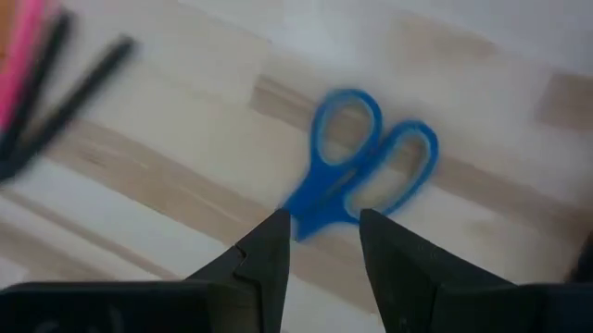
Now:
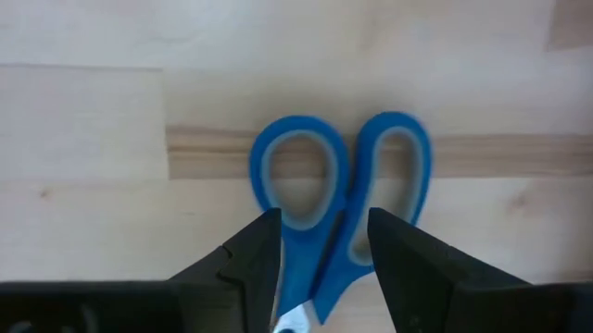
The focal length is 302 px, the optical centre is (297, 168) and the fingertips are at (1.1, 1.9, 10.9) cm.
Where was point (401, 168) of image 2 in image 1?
[407, 167]
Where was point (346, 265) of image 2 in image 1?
[339, 210]
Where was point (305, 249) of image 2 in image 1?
[319, 178]
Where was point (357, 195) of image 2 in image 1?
[369, 167]
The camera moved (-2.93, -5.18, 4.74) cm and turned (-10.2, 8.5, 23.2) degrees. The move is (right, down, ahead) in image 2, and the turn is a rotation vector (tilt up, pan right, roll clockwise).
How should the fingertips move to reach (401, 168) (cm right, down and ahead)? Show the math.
Match in image 1: (407, 167)
Lens distortion: small
Corrected for the turn = (407, 167) rotated by (10.2, -8.5, -23.2) degrees = (342, 81)
Disparity in y = 81 − 168 = -87 px
Pixels from centre = 81 − 168 = -87 px
Depth = (focal length × move down − pixels from centre × move ahead) / disparity = (302 × (-5.18) − (-87) × 4.74) / (-87) = (-1564.36 − (-412.38)) / (-87) = -1151.98 / (-87) = 13.2 cm
Right of the camera = (x − centre x) × depth / focal length = (401 − 297) × 13.2 / 302 = 4.5 cm
Down from the camera = (y − centre y) × depth / focal length = (168 − 168) × 13.2 / 302 = 0.0 cm
Offset = (right, down, depth) − fingertips = (4.5, 0.0, 13.2) − (1.1, 1.9, 10.9) = (3.4, -1.9, 2.3) cm
If I closed now, would that point be between the fingertips? no
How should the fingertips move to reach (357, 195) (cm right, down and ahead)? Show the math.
Match in image 1: (369, 167)
Lens distortion: small
Corrected for the turn = (369, 167) rotated by (10.2, -8.5, -23.2) degrees = (308, 95)
Disparity in y = 95 − 195 = -100 px
Pixels from centre = 95 − 168 = -73 px
Depth = (focal length × move down − pixels from centre × move ahead) / disparity = (302 × (-5.18) − (-73) × 4.74) / (-100) = (-1564.36 − (-346.02)) / (-100) = -1218.34 / (-100) = 12.2 cm
Right of the camera = (x − centre x) × depth / focal length = (357 − 297) × 12.2 / 302 = 2.4 cm
Down from the camera = (y − centre y) × depth / focal length = (195 − 168) × 12.2 / 302 = 1.1 cm
Offset = (right, down, depth) − fingertips = (2.4, 1.1, 12.2) − (1.1, 1.9, 10.9) = (1.3, -0.8, 1.3) cm
If I closed now, would that point be between the fingertips? maybe
